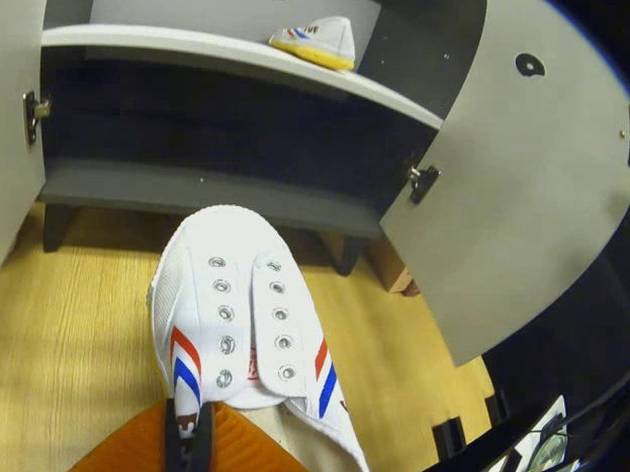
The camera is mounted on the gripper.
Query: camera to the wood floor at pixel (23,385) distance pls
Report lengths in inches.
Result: 7.1 inches
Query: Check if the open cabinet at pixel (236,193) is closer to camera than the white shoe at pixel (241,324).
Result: no
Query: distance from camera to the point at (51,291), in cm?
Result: 26.1 centimeters
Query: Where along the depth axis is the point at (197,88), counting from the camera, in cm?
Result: 48.0 centimeters
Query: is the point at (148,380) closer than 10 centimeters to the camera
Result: no
